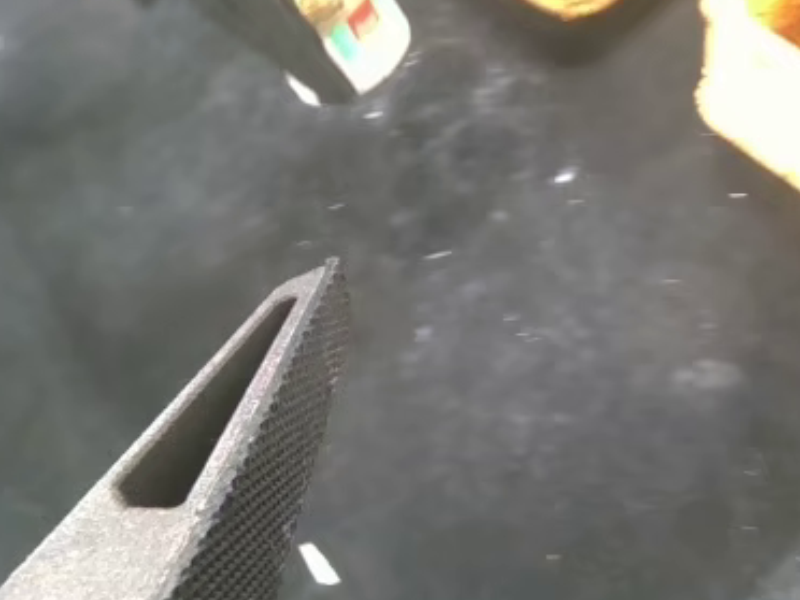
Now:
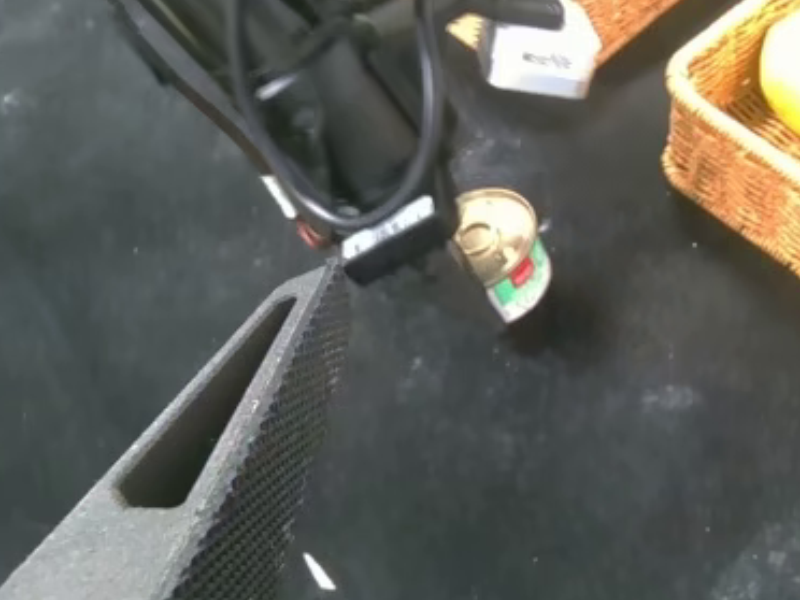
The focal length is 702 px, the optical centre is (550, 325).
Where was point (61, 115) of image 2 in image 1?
[45, 60]
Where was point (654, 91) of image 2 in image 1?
[692, 15]
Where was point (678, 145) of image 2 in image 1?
[715, 77]
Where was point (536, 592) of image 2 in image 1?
[553, 593]
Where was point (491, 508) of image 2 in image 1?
[504, 498]
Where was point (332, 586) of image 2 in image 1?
[333, 579]
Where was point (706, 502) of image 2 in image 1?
[746, 494]
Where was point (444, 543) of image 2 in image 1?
[452, 535]
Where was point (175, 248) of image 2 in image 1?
[164, 206]
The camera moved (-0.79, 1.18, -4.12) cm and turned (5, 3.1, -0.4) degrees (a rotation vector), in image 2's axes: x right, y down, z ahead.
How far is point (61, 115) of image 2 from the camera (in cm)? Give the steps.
Same point in image 1: (45, 60)
Lens distortion: too large to triangulate
Depth by eye ≈ 48.4 cm
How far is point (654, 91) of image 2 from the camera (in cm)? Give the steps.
Same point in image 1: (692, 15)
Lens distortion: small
With the camera's turn undone = (692, 15) rotated by (-5, -3.1, 0.4) degrees = (651, 89)
Shift in x = 651 - 654 = -3 px, too small to triangulate
Depth by eye ≈ 43.2 cm
